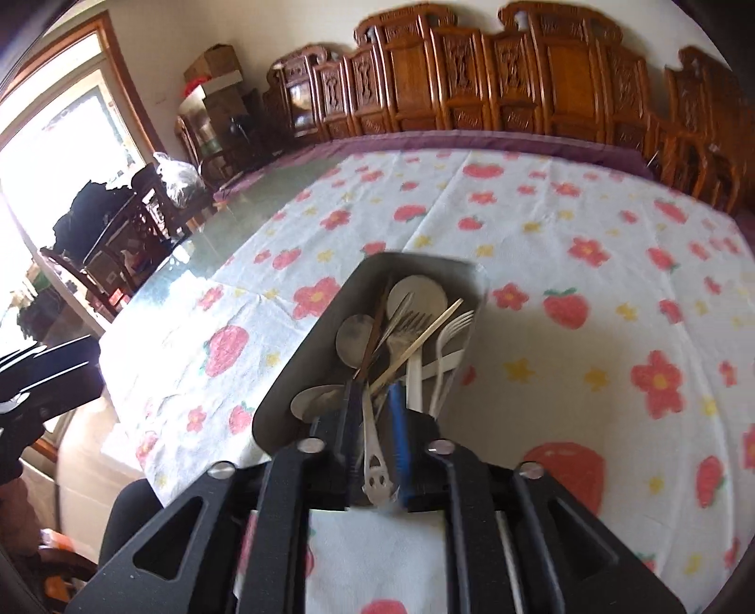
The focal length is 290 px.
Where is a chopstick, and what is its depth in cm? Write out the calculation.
Pixel: (447, 314)
Edge pixels: (370, 393), (460, 299)
Span in the image = √((460 - 370)² + (393 - 299)²) = 130 px
Physical span ≈ 10.9 cm
Depth = focal length · physical span / span in the image = 290 · 10.9 / 130 = 24.3 cm
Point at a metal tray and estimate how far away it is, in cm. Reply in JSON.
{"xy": [313, 365], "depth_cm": 24.3}
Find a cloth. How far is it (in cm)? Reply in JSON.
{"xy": [612, 348], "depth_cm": 19.9}
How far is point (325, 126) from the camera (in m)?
1.353
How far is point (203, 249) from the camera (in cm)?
58.6
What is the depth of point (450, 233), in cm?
36.1
